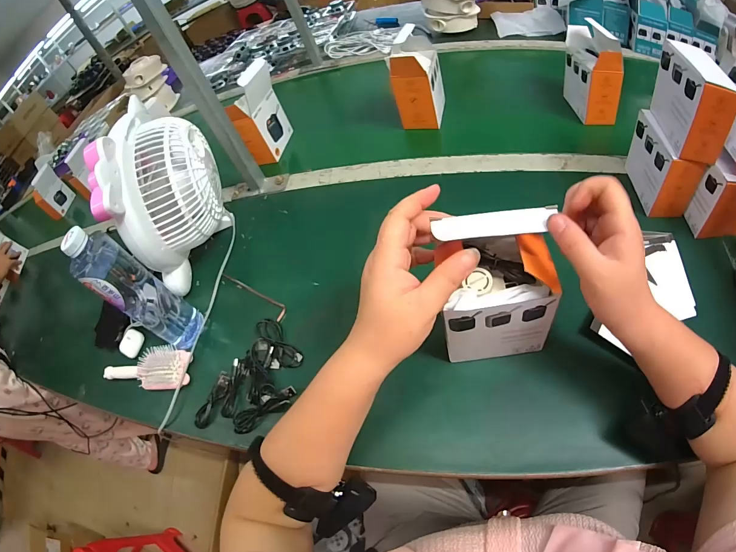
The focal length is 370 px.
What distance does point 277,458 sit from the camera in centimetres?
27.4

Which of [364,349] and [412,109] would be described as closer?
[364,349]

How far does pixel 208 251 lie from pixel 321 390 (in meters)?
0.379

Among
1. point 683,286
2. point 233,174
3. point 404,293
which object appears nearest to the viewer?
point 404,293

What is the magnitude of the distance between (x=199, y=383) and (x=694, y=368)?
0.527 m

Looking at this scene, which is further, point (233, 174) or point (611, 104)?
point (233, 174)

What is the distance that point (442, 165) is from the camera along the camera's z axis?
0.529 meters

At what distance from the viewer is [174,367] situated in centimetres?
43.6

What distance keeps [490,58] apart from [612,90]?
1.310ft

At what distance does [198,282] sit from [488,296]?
1.407ft

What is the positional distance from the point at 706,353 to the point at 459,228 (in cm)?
22.8

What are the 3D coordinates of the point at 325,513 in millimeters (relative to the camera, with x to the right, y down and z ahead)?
(-39, 221, 296)

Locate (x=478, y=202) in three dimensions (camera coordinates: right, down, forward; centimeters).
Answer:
(16.2, -10.9, 52.1)

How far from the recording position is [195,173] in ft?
1.433

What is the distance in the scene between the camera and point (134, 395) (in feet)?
1.445

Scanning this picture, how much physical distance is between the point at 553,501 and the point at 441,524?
0.600 feet

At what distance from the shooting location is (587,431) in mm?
297

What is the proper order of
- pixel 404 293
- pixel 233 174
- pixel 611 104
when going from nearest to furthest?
pixel 404 293, pixel 611 104, pixel 233 174

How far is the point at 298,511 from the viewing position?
0.893ft

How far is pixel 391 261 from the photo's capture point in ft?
0.847

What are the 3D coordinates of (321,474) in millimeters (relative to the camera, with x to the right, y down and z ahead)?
(-38, 164, 276)

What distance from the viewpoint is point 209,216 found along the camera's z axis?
1.564 ft
